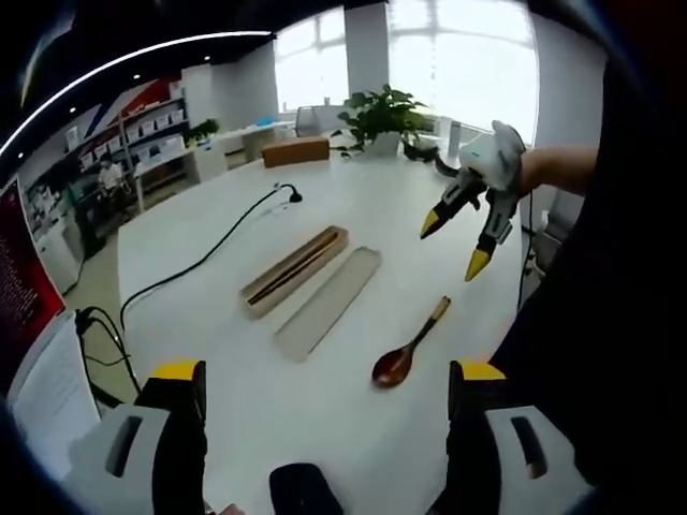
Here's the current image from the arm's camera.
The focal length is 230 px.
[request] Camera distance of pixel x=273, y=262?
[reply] 422mm.
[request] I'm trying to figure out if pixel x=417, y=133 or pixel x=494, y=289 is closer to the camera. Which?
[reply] Pixel x=494, y=289.
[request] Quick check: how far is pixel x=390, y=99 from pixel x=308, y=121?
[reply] 2200mm.
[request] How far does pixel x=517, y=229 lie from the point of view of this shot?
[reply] 493mm.
